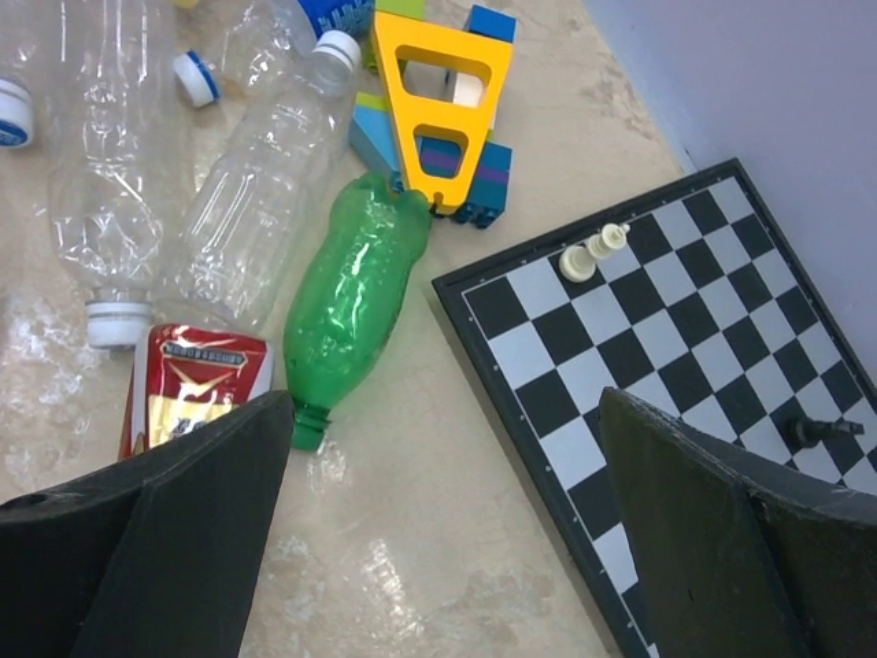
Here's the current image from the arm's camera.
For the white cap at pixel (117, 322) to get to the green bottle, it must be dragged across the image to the right.
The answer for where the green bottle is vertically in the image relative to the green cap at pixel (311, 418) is up.
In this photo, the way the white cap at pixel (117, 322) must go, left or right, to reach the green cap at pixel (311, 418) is right.
